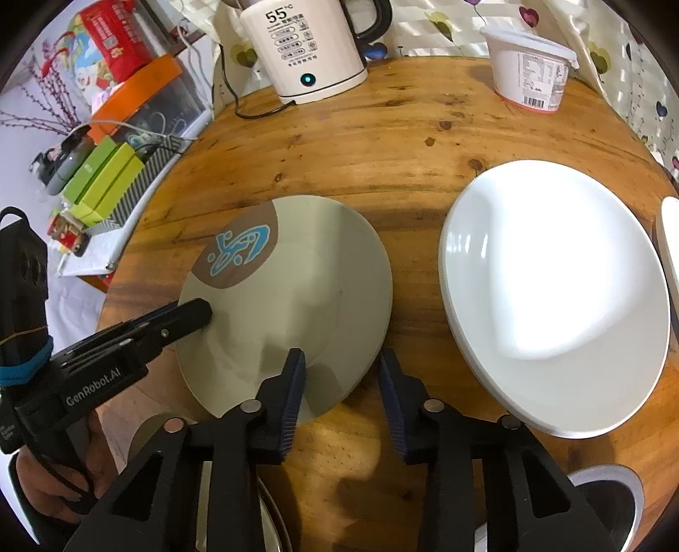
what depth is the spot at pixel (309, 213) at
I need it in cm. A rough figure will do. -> 17 cm.
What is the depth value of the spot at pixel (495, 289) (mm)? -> 74 mm.
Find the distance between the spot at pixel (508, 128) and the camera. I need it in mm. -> 176 mm.
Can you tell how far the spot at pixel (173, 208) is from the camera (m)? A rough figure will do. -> 0.28 m.
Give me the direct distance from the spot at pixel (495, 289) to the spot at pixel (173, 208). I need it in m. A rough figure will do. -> 0.35 m.
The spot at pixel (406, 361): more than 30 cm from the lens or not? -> No.
